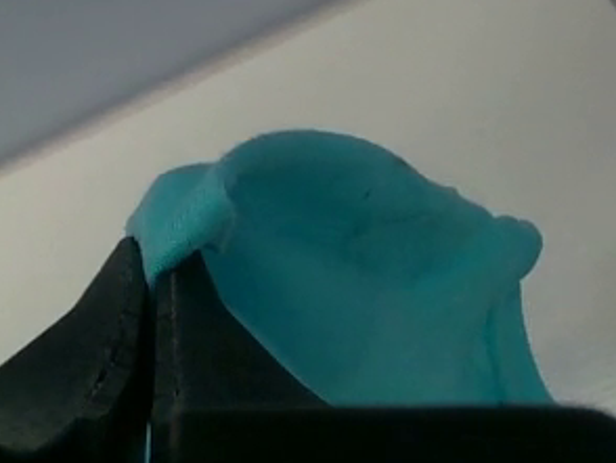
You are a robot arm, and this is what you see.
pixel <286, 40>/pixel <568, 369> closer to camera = pixel <568, 369>
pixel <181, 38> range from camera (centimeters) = 52
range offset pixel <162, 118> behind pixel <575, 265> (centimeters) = 9
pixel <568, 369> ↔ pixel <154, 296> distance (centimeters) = 38
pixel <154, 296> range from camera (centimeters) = 11
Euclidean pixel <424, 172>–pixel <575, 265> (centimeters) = 10
